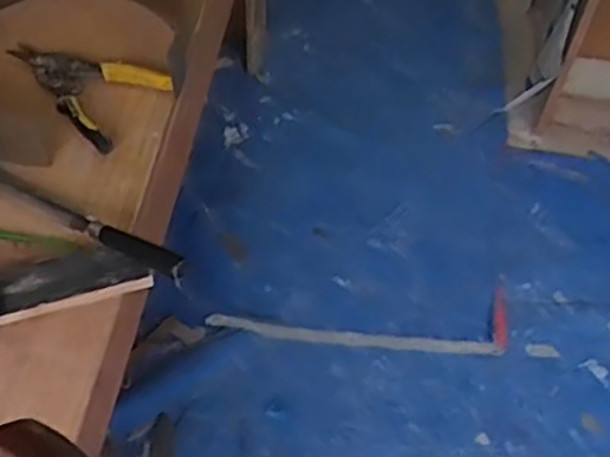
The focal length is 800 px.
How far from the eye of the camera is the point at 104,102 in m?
1.02

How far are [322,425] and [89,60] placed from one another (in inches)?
29.08

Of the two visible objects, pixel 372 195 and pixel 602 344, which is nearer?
pixel 602 344

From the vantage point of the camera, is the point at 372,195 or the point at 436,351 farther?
the point at 372,195

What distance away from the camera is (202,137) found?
187.6 cm

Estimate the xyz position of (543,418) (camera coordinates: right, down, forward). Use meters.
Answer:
(0.425, 0.340, 1.460)

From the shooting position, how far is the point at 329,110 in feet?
6.55

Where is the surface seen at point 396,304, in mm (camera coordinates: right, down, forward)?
(177, 147, 1573)

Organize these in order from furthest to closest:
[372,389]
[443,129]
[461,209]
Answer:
[443,129], [461,209], [372,389]

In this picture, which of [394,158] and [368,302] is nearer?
[368,302]

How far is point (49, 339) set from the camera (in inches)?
31.80

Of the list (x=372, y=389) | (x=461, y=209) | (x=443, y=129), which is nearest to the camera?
(x=372, y=389)

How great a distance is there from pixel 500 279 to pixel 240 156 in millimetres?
631

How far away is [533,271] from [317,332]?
1.504 ft

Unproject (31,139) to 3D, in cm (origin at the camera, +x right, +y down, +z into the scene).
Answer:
(-33.4, -10.8, 96.5)

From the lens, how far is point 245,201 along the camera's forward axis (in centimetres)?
181.2

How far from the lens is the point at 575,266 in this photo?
1656 millimetres

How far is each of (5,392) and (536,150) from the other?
141.7cm

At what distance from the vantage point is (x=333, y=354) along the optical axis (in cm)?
150.5

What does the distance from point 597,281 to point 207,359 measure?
781 millimetres

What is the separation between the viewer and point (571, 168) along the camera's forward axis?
1854mm

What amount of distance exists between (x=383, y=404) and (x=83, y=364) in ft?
2.47

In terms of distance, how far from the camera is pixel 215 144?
1857 mm
